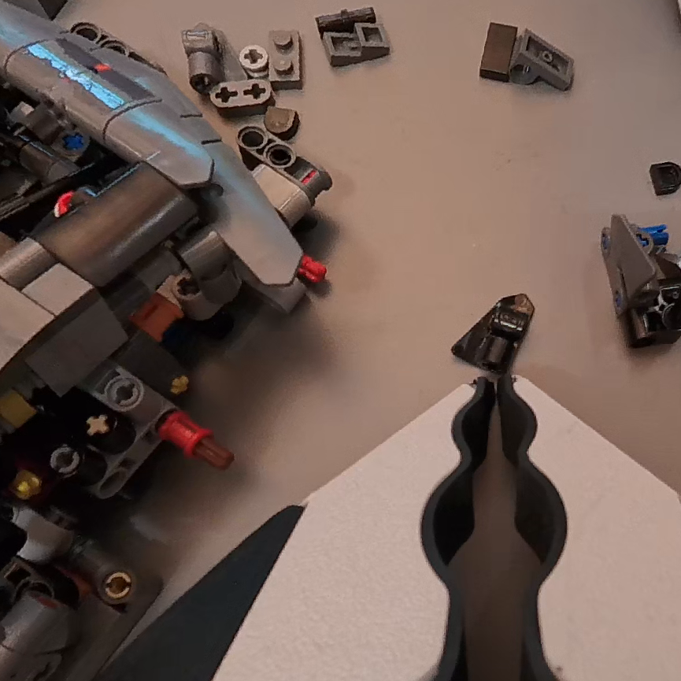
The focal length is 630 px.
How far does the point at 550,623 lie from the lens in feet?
0.221

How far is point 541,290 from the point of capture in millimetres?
159

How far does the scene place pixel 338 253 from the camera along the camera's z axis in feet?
0.565

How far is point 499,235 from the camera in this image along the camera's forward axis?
16.6 centimetres

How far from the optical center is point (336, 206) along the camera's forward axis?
0.583 feet

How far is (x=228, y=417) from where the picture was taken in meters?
0.161

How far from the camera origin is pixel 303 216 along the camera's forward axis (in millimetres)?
172

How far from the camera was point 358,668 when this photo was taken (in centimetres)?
6.7
